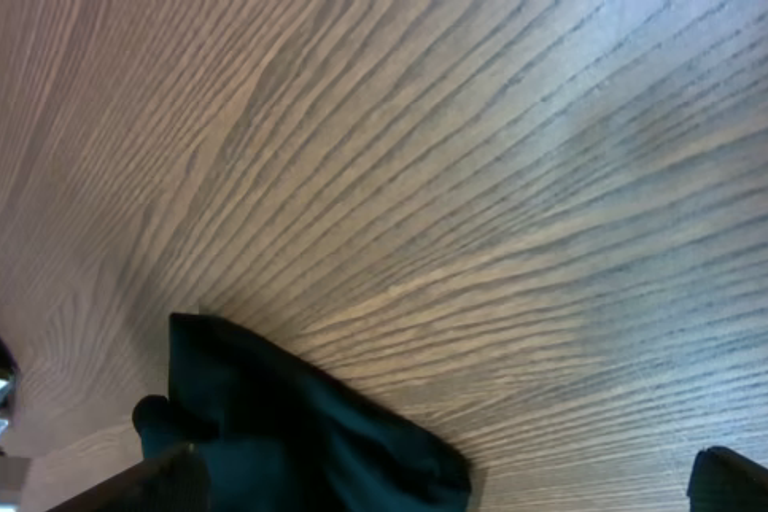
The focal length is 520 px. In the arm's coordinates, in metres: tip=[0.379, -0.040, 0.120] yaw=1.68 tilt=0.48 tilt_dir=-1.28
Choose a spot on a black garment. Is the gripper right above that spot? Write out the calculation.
Black garment: at (342, 485)
Going straight down, the gripper lands at: (605, 229)
Error right in the picture ≈ -0.140 m
Error up in the picture ≈ -0.209 m
Picture right, in the arm's axes = (cos(yaw), sin(yaw)) = (cos(1.68), sin(1.68)) = (-0.109, 0.994)
Picture up, in the arm's axes = (-sin(yaw), cos(yaw)) = (-0.994, -0.109)
Move = error right × picture right + error up × picture up = -0.140 × (-0.109, 0.994) + (-0.209) × (-0.994, -0.109) = (0.223, -0.116) m
Target = tip + move = (0.379, -0.040) + (0.223, -0.116) = (0.602, -0.156) m
Length of the move = √(0.223² + (-0.116)²) = 0.251 m
Lined up (within 0.02 m)? 0.251 ≥ 0.02, so no
